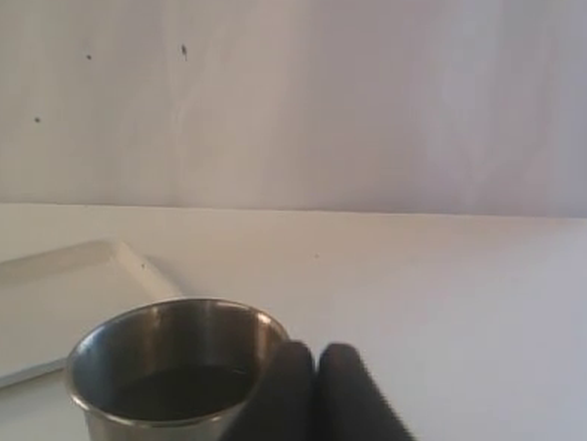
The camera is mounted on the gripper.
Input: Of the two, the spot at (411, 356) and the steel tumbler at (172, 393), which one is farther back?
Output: The spot at (411, 356).
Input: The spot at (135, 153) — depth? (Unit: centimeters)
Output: About 76.9 centimeters.
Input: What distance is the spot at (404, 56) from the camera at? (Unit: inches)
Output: About 27.1 inches.
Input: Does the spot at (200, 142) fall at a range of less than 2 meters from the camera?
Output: Yes.
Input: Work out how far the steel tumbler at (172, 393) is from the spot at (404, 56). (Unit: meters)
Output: About 0.466 meters.
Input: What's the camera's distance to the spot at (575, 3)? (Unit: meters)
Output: About 0.649 meters.
